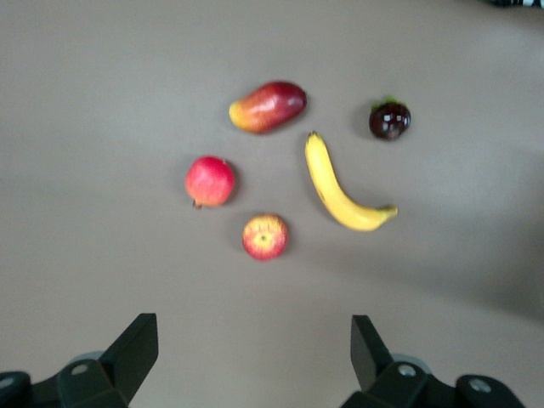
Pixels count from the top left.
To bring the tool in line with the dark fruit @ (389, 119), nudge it right.
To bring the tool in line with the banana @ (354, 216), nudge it right.
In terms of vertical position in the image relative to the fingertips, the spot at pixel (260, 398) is further down.
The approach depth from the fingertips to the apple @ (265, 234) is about 34.4 centimeters.
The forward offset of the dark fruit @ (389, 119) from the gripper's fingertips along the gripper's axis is 33.9 centimeters.
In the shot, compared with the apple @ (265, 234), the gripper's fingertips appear lower.
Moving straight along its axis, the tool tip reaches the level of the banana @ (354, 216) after 36.3 centimeters.
